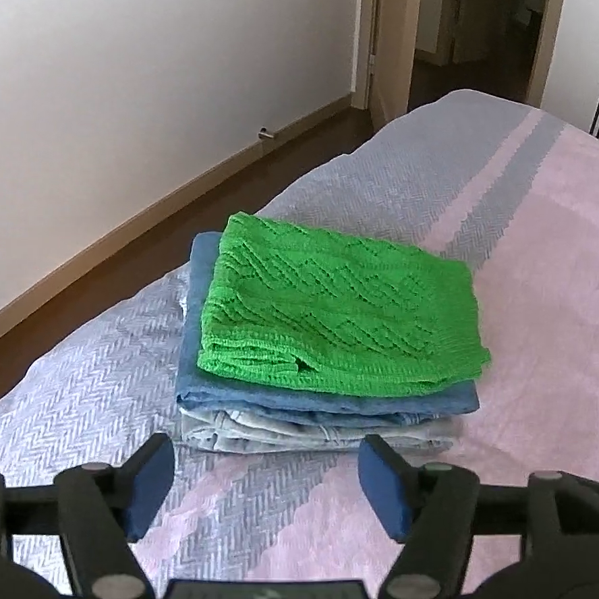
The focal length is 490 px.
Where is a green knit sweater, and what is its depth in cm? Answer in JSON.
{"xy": [311, 310], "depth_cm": 45.2}
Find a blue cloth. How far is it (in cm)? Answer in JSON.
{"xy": [199, 390], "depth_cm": 40.7}
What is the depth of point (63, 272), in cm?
148.1
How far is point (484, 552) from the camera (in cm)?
40.9
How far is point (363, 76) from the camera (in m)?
2.38
